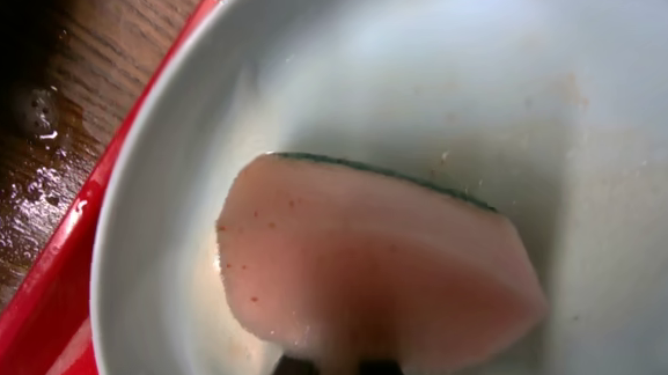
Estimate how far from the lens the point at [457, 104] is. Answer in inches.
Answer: 3.3
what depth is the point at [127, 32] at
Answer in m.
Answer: 0.080
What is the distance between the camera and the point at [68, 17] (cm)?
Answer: 7.9
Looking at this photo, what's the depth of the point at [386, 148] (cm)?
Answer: 8.5
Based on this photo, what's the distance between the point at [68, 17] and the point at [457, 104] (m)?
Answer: 0.085
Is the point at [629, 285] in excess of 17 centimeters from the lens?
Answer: No
